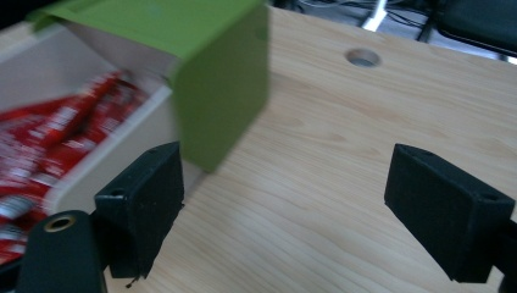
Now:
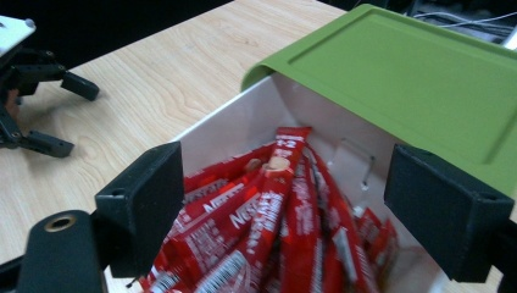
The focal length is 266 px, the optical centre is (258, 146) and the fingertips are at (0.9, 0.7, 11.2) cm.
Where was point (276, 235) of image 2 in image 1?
[70, 132]
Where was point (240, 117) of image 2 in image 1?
[46, 64]
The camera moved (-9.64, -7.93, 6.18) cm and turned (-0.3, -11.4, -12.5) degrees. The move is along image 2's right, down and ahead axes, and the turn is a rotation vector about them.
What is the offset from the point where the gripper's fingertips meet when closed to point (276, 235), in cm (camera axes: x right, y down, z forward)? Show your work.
Match in image 1: (70, 132)
Lens distortion: small
Corrected for the turn = (70, 132) rotated by (0.3, 11.4, 12.5) degrees = (147, 101)
Shift in y = 101 − 235 = -134 px
Pixels from centre = 101 − 146 = -45 px
Depth = (focal length × move down − pixels from centre × move ahead) ÷ shift = (266 × (-7.93) − (-45) × 6.18) ÷ (-134) = (-2109.38 − (-278.1)) ÷ (-134) = -1831.28 ÷ (-134) = 13.7 cm
Right of the camera = (x − centre x) × depth ÷ focal length = (276 − 258) × 13.7 ÷ 266 = 0.9 cm
Down from the camera = (y − centre y) × depth ÷ focal length = (235 − 146) × 13.7 ÷ 266 = 4.6 cm
From the fingertips = (right, down, depth) − fingertips = (0.9, 4.6, 13.7) − (0.9, 0.7, 11.2) = (0.0, 3.9, 2.5) cm
Would closing now pinch that exact spot? no
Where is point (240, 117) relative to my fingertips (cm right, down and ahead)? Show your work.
Match in image 1: (46, 64)
Lens distortion: small
Corrected for the turn = (46, 64) rotated by (0.3, 11.4, 12.5) degrees = (140, 38)
Shift in x = 140 − 240 = -100 px
Pixels from centre = 140 − 258 = -118 px
Depth = (focal length × move right − pixels from centre × move ahead) ÷ shift = (266 × (-9.64) − (-118) × 6.18) ÷ (-100) = (-2564.24 − (-729.24)) ÷ (-100) = -1835 ÷ (-100) = 18.4 cm
Right of the camera = (x − centre x) × depth ÷ focal length = (240 − 258) × 18.4 ÷ 266 = -1.2 cm
Down from the camera = (y − centre y) × depth ÷ focal length = (117 − 146) × 18.4 ÷ 266 = -2.0 cm
From the fingertips = (right, down, depth) − fingertips = (-1.2, -2.0, 18.4) − (0.9, 0.7, 11.2) = (-2.1, -2.7, 7.2) cm
Would closing now pinch that exact spot? no
